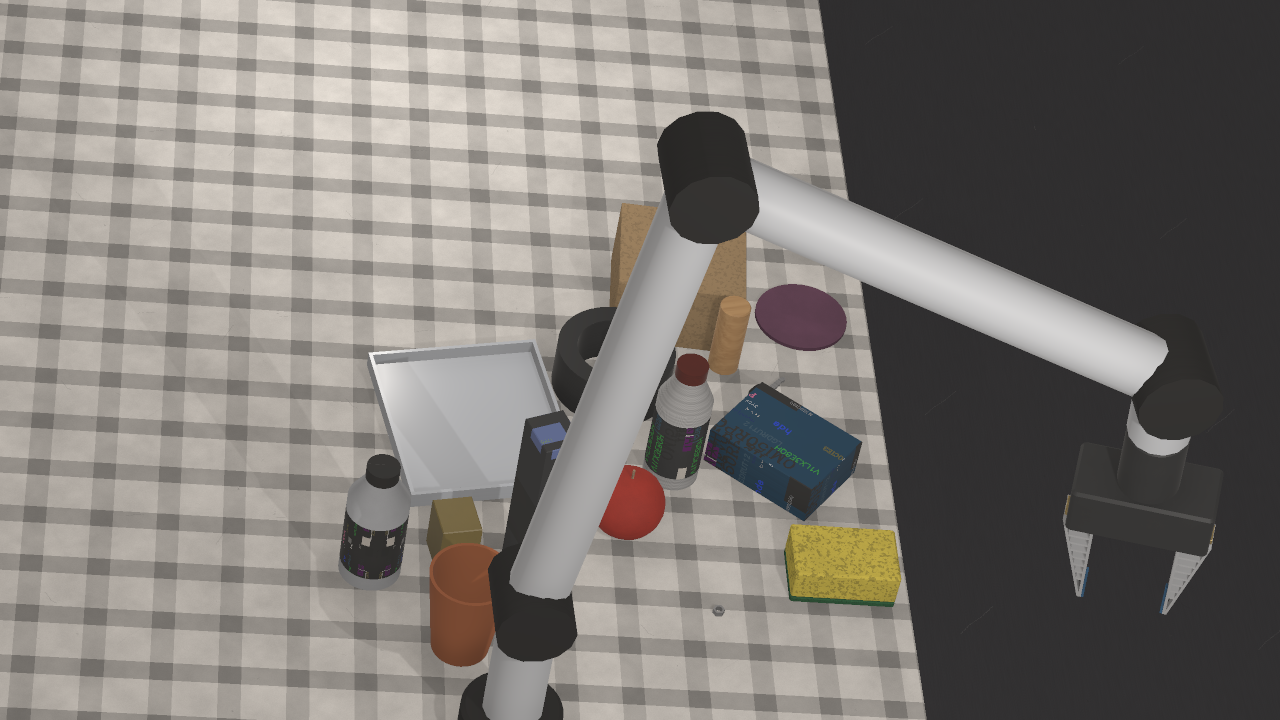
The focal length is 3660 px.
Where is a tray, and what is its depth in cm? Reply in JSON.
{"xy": [460, 414], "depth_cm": 345.0}
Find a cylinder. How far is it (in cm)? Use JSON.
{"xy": [729, 335], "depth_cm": 350.8}
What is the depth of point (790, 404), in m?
3.468
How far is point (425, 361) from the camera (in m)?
3.494
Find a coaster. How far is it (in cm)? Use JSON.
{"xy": [800, 317], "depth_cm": 361.6}
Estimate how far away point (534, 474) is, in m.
3.205
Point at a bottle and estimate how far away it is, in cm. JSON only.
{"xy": [375, 526], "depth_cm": 322.0}
